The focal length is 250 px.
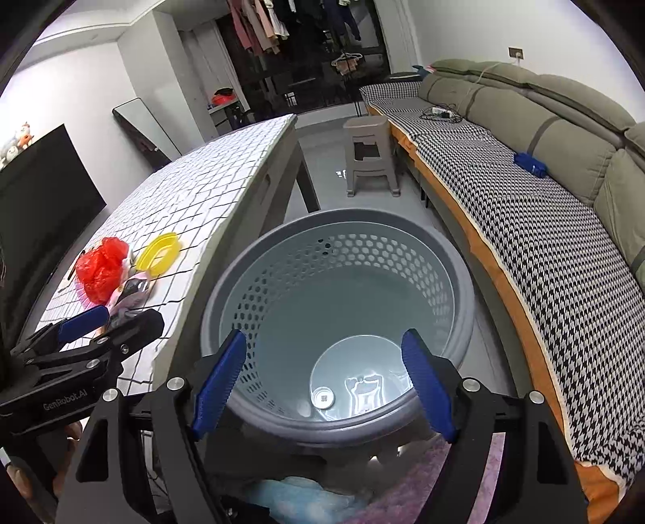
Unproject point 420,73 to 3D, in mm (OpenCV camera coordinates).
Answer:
(1116, -2322, 1974)

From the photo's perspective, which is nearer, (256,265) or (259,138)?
(256,265)

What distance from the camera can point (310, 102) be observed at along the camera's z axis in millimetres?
3022

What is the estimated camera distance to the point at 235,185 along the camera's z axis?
40.3 cm

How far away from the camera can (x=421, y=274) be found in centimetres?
27.7

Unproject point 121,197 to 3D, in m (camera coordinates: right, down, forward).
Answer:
(-1.692, -0.649, 1.491)

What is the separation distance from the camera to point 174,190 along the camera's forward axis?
53.8cm

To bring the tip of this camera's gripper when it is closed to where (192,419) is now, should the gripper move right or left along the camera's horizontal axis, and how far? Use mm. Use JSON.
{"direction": "left", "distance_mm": 41}

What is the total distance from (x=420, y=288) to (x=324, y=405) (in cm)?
25.8

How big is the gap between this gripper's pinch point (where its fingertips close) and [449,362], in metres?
0.07

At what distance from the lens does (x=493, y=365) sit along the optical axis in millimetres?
679

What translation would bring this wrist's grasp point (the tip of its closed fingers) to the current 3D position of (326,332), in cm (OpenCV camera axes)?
(0.5, 6.7, 30.9)

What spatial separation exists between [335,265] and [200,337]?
0.21m

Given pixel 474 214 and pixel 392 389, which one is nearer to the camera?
pixel 392 389

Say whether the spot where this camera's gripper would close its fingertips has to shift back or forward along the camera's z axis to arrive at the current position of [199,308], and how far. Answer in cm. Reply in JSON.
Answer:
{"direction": "forward", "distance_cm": 10.8}

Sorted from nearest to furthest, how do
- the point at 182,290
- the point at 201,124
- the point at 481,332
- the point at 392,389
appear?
1. the point at 182,290
2. the point at 392,389
3. the point at 481,332
4. the point at 201,124

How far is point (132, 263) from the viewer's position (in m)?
0.32

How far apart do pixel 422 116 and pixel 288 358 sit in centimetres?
183.3

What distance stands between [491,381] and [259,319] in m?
0.79

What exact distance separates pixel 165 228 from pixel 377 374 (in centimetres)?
45.8

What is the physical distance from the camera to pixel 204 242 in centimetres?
28.6

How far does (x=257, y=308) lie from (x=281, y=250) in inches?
3.23

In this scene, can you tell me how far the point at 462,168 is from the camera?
78.7 cm

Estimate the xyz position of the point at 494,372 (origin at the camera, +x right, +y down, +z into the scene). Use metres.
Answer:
(0.591, 0.338, 0.661)

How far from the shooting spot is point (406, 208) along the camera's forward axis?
143.9cm

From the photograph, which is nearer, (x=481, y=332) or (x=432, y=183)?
(x=481, y=332)

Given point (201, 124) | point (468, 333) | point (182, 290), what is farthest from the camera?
point (201, 124)
